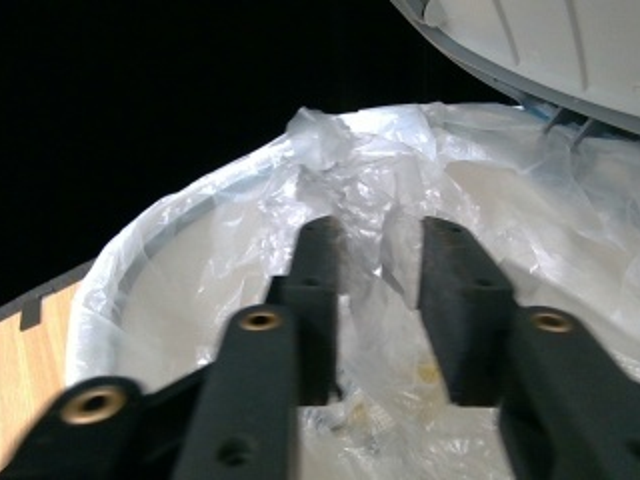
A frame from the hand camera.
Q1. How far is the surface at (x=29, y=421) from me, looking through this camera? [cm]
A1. roughly 41.7 centimeters

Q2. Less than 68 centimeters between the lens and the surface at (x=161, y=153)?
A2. no

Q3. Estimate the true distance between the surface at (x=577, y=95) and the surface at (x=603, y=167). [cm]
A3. roughly 3.0 centimeters

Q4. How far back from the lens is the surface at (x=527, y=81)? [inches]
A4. roughly 7.1 inches

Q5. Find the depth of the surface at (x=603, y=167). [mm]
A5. roughly 159 millimeters

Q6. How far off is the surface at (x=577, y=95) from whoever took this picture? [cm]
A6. roughly 16.2 centimeters

